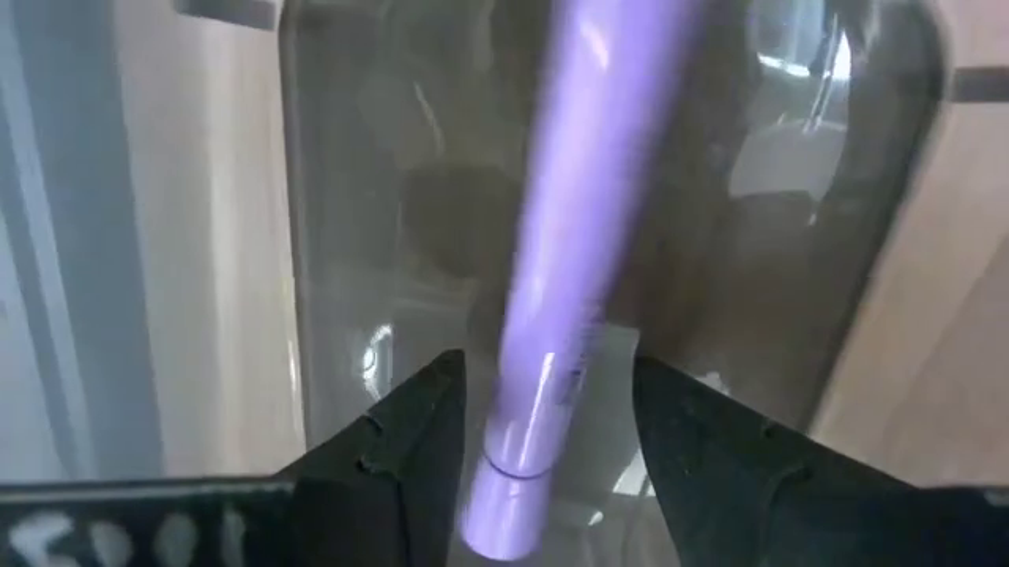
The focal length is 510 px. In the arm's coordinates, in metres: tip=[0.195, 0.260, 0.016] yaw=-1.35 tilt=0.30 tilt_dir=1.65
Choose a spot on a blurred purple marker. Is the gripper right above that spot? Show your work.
Blurred purple marker: at (543, 300)
Going straight down, the gripper lands at: (556, 377)
Gap right in the picture ≈ 0.000 m
Gap up in the picture ≈ 0.022 m
Picture right, in the arm's axes = (cos(yaw), sin(yaw)) = (cos(-1.35), sin(-1.35)) = (0.219, -0.976)
Picture up, in the arm's axes = (-sin(yaw), cos(yaw)) = (0.976, 0.219)
Move = gap right × picture right + gap up × picture up = 0.000 × (0.219, -0.976) + 0.022 × (0.976, 0.219) = (0.021, 0.005) m
Goal = tip + move = (0.195, 0.260) + (0.021, 0.005) = (0.216, 0.265) m
Length of the move = √(0.021² + 0.005²) = 0.022 m
Lined up (within 0.02 m)? 0.022 ≥ 0.02, so no
